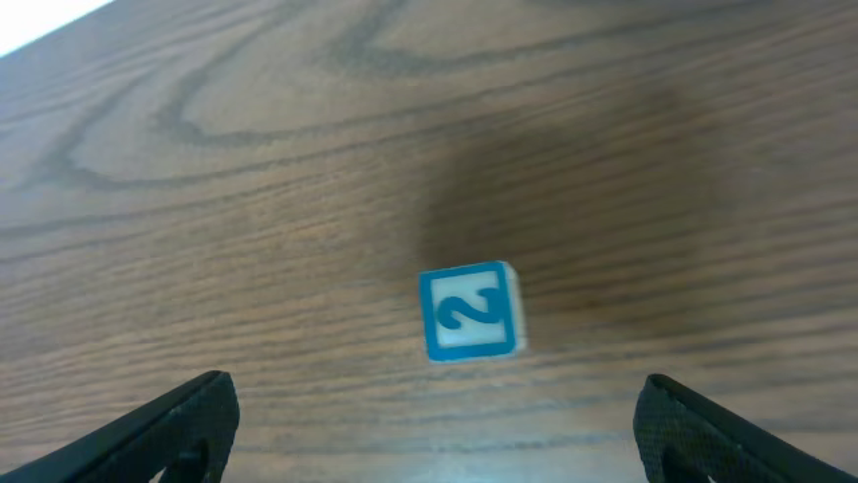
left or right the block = right
